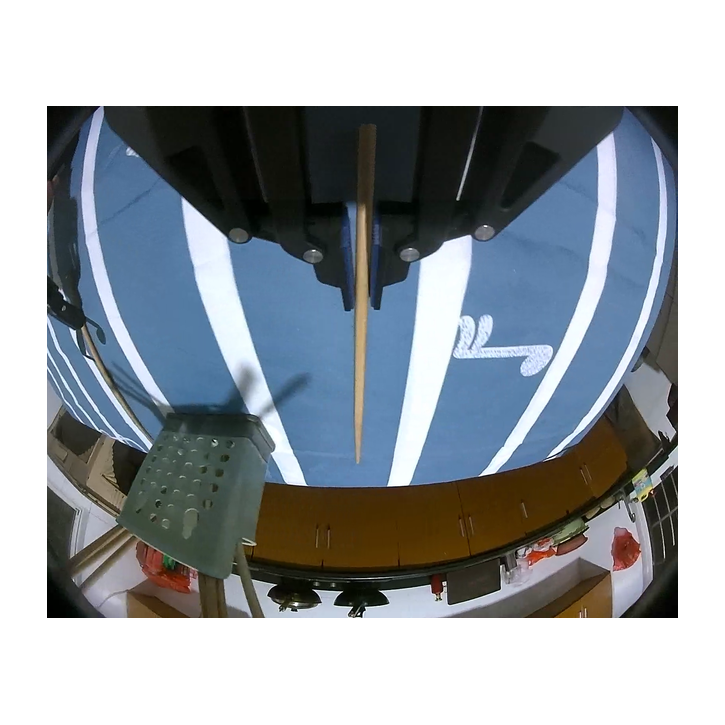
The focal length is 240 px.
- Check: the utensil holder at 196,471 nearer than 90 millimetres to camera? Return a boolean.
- False
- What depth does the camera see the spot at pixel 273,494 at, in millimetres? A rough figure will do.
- 1182 millimetres.
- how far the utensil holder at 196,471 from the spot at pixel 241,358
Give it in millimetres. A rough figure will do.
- 106 millimetres.
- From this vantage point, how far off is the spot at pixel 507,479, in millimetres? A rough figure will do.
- 1200 millimetres.
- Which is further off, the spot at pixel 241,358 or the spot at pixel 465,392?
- The spot at pixel 465,392.
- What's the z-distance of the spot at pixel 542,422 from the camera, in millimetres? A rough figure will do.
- 219 millimetres.
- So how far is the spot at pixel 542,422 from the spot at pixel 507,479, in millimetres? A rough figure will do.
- 1384 millimetres.
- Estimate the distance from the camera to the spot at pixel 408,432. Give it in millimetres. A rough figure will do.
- 212 millimetres.
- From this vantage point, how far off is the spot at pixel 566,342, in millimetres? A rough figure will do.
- 150 millimetres.
